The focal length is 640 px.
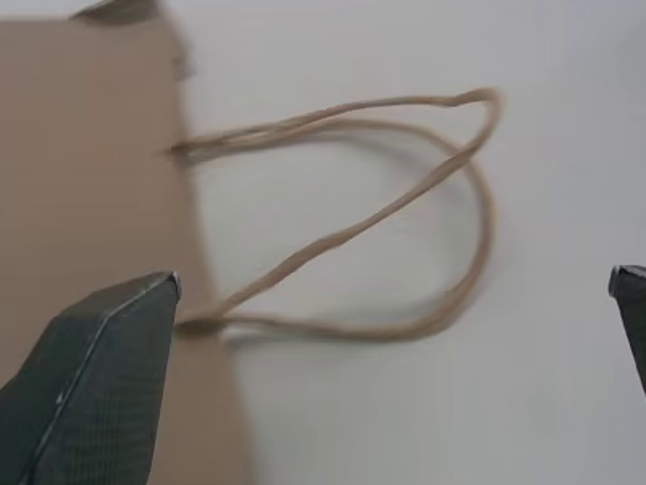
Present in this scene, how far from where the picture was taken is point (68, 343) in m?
0.070

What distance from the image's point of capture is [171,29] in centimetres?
24.6

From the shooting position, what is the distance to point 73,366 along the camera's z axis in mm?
66

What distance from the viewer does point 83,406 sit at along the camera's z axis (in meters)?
0.065

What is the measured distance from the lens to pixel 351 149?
208mm

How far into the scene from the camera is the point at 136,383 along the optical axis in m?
0.080

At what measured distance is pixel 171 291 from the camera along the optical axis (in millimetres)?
97

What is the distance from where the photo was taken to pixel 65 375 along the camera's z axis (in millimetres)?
65
